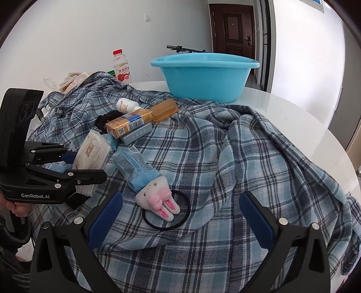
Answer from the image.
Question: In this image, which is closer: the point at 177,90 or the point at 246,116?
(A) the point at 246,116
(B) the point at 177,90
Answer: (A) the point at 246,116

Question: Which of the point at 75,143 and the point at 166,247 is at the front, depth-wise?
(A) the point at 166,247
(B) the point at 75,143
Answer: (A) the point at 166,247

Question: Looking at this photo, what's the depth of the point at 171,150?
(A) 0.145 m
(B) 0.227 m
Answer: (B) 0.227 m

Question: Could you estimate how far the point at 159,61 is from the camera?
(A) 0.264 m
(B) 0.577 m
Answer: (A) 0.264 m

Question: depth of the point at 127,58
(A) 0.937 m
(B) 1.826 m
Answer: (A) 0.937 m

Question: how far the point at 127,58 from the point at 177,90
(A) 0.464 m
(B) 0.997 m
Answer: (B) 0.997 m

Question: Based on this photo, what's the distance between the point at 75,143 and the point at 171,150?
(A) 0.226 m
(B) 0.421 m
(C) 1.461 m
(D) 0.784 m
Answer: (A) 0.226 m

